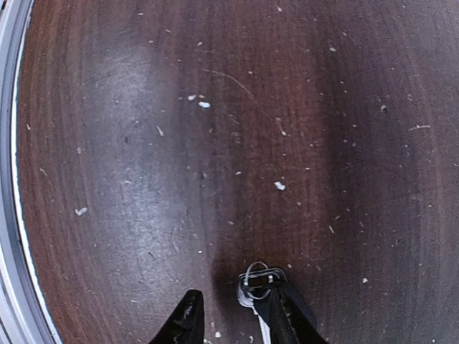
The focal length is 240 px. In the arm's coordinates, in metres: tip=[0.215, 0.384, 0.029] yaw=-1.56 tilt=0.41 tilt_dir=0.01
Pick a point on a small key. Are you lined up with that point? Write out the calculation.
Small key: at (256, 281)
Going straight down, the gripper lands at: (236, 282)
Gap right in the picture ≈ 0.009 m
Gap up in the picture ≈ 0.001 m
Picture right, in the arm's axes = (cos(yaw), sin(yaw)) = (cos(-1.56), sin(-1.56)) = (0.011, -1.000)
Picture up, in the arm's axes = (-sin(yaw), cos(yaw)) = (1.000, 0.011)
Move = gap right × picture right + gap up × picture up = 0.009 × (0.011, -1.000) + 0.001 × (1.000, 0.011) = (0.001, -0.009) m
New position = tip + move = (0.215, 0.384) + (0.001, -0.009) = (0.216, 0.375) m
Distance to move = √(0.001² + (-0.009)²) = 0.009 m
Lined up (within 0.02 m)? 0.009 < 0.02, so yes
